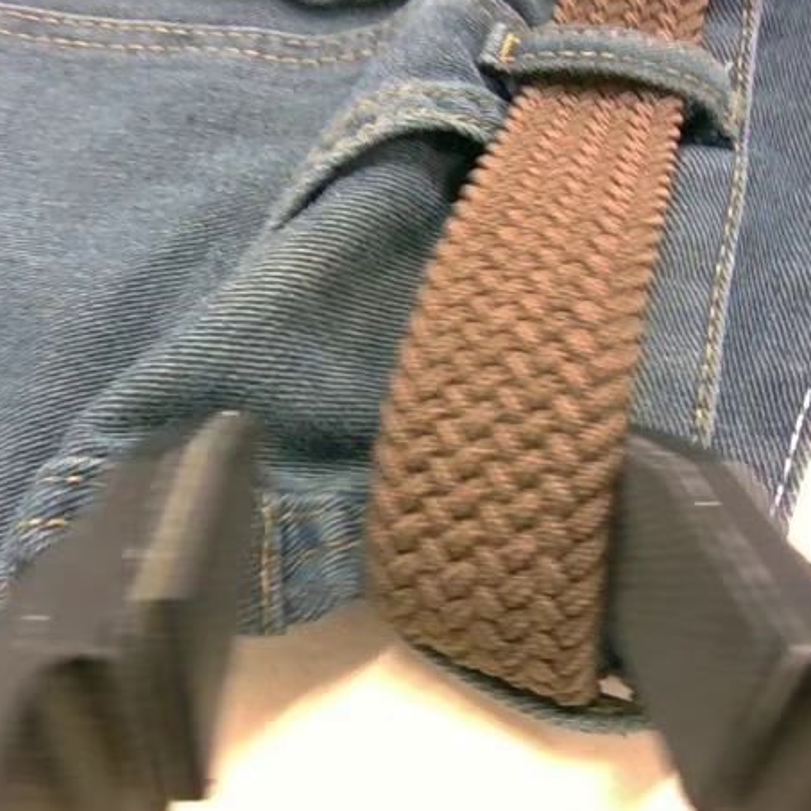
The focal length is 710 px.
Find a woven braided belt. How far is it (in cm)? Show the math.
Position in the image: (509, 401)
Opposite edges: (398, 364), (630, 398)
Size in the image = sqrt((630 - 398)^2 + (398 - 364)^2) = 234 px
Real size ≈ 2.9 cm
Distance = focal length * real size / size in the image = 710 * 2.9 / 234 = 8.8 cm
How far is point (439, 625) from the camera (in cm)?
8.6
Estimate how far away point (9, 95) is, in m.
0.157
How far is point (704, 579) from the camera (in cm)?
6.6
